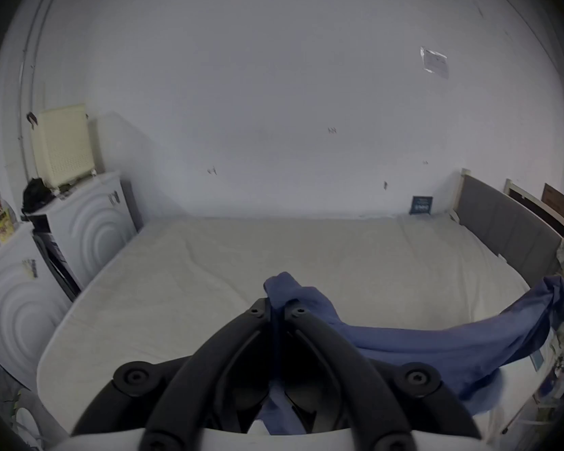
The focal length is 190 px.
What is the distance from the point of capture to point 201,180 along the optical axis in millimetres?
1019

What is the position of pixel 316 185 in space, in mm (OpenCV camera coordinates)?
(186, -213, 1017)

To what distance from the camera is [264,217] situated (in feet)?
3.655

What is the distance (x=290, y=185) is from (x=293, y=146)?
0.211 m

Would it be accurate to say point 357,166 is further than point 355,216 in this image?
No

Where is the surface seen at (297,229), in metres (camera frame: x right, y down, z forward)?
(0.077, 0.018, 0.933)

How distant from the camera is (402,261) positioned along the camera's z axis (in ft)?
2.263

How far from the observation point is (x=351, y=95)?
0.779 m

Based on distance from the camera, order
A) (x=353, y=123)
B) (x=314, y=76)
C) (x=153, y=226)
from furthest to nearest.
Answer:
(x=153, y=226) → (x=353, y=123) → (x=314, y=76)

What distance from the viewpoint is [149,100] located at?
777mm

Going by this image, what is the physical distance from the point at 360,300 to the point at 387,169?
0.767m

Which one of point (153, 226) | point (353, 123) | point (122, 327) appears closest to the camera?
point (122, 327)

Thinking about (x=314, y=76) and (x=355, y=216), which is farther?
(x=355, y=216)

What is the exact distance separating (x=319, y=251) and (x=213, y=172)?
2.295 feet

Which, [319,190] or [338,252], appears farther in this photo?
[319,190]

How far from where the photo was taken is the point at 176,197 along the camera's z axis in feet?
3.524

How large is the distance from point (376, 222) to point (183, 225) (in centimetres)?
103.9

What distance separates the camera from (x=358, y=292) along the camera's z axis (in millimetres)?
579

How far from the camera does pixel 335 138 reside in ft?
2.936

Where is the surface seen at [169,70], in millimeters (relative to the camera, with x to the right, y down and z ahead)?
(-607, -836, 698)

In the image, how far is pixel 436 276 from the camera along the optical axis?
588mm

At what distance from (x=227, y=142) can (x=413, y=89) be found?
1.071m

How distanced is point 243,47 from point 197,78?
0.933 feet
